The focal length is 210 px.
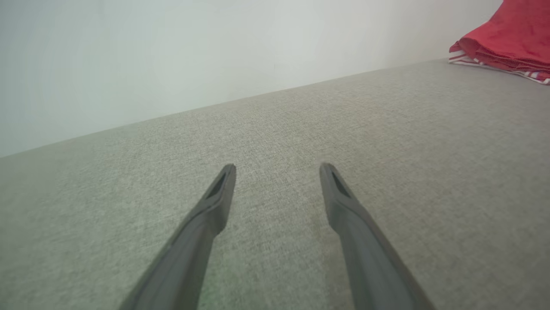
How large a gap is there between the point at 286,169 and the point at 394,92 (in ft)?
0.59

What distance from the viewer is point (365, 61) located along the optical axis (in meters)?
0.54

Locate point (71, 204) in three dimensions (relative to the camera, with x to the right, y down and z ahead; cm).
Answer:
(-13.4, 2.7, 13.1)

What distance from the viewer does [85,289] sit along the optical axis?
89 mm

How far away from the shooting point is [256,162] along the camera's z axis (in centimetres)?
14.9

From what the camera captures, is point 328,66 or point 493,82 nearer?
point 493,82

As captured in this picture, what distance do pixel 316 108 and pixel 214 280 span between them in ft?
0.59

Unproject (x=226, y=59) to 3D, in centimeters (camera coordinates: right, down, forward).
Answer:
(-9.7, -20.6, 40.9)

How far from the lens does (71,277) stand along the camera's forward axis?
9.3 cm

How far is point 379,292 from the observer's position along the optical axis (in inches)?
2.25

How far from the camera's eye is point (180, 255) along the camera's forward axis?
0.202 ft

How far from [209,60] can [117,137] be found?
0.26 metres

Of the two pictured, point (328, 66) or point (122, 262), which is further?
point (328, 66)

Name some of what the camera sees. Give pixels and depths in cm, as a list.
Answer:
- wall [172, 56]: 37.1 cm

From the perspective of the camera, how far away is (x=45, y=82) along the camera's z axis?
316 mm

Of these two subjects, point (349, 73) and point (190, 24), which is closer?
point (190, 24)

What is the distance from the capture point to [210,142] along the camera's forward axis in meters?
0.18

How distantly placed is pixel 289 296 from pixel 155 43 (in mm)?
429
